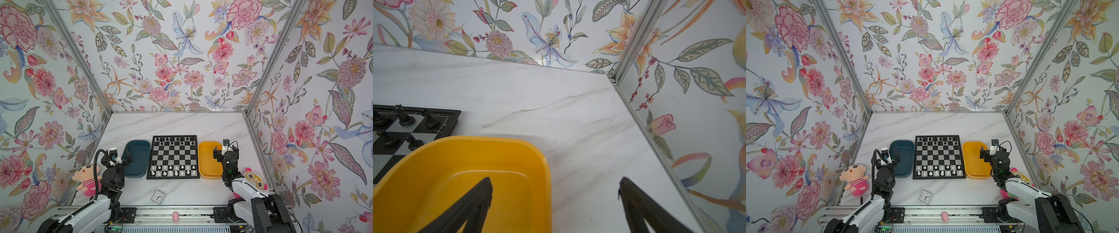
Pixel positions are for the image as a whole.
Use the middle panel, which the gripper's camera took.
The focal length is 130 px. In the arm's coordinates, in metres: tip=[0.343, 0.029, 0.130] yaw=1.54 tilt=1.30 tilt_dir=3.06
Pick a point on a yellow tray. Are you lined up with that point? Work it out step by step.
Yellow tray: pixel (433, 161)
Where the gripper would land if lowered straight down: (545, 205)
Offset right in the picture ≈ -0.137 m
Offset up in the picture ≈ 0.045 m
Picture right, in the arm's axes = (cos(yaw), sin(yaw)) = (cos(1.54), sin(1.54)) = (0.031, 1.000)
Picture up, in the arm's axes = (-sin(yaw), cos(yaw)) = (-1.000, 0.031)
Move = offset right × picture right + offset up × picture up = -0.137 × (0.031, 1.000) + 0.045 × (-1.000, 0.031) = (-0.049, -0.136) m
New position = tip + move = (0.343, 0.029) + (-0.049, -0.136) = (0.294, -0.107) m
Distance to move = √((-0.049)² + (-0.136)²) = 0.145 m
Lined up (within 0.02 m)? 0.145 ≥ 0.02, so no
